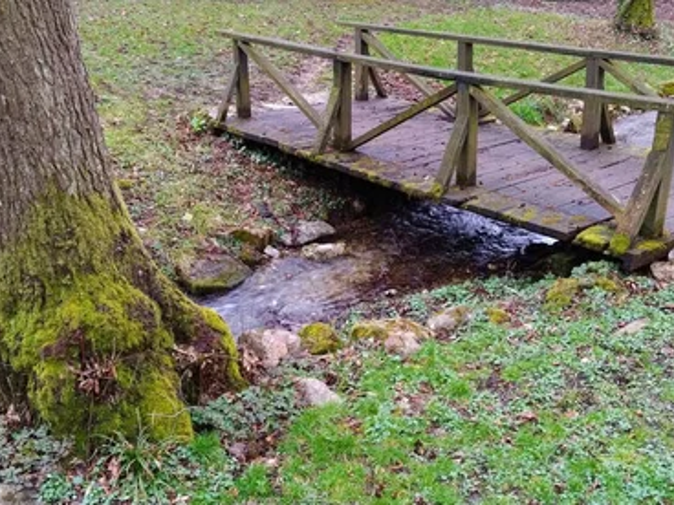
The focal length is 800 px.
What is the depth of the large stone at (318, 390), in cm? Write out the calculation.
Edge pixels: (299, 396), (340, 396)
Actual size ≈ 21.7 cm
Size in pixels = 340 − 299 = 41 px
Distance = focal length × actual size ÷ size in pixels = 800 × 21.7 ÷ 41 = 423.4 cm
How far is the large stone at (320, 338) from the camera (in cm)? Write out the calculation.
Edge pixels: (300, 338), (340, 339)
Actual size ≈ 26.0 cm
Size in pixels = √((340 − 300)² + (339 − 338)²) = 40 px
Distance = focal length × actual size ÷ size in pixels = 800 × 26.0 ÷ 40 = 520.0 cm
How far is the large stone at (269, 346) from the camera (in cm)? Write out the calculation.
Edge pixels: (239, 346), (301, 342)
Actual size ≈ 38.3 cm
Size in pixels = √((301 − 239)² + (346 − 342)²) = 62 px
Distance = focal length × actual size ÷ size in pixels = 800 × 38.3 ÷ 62 = 494.2 cm
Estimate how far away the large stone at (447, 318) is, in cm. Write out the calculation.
Edge pixels: (427, 328), (467, 310)
Actual size ≈ 29.0 cm
Size in pixels = √((467 − 427)² + (328 − 310)²) = 44 px
Distance = focal length × actual size ÷ size in pixels = 800 × 29.0 ÷ 44 = 527.3 cm
